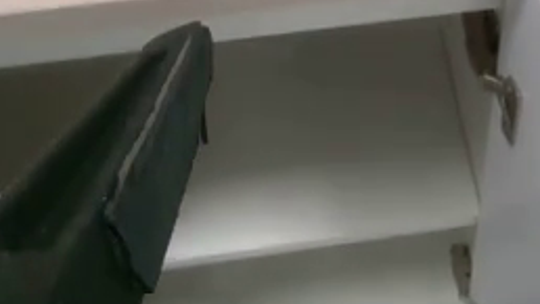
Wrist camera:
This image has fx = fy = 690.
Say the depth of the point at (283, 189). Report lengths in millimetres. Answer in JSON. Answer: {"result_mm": 693}
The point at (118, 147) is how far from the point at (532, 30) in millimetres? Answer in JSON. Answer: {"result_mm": 317}
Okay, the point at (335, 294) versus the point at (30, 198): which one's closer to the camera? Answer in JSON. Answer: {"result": "point at (30, 198)"}
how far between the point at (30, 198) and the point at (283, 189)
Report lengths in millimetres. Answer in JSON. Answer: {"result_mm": 606}
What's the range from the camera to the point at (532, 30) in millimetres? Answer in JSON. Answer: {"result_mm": 359}
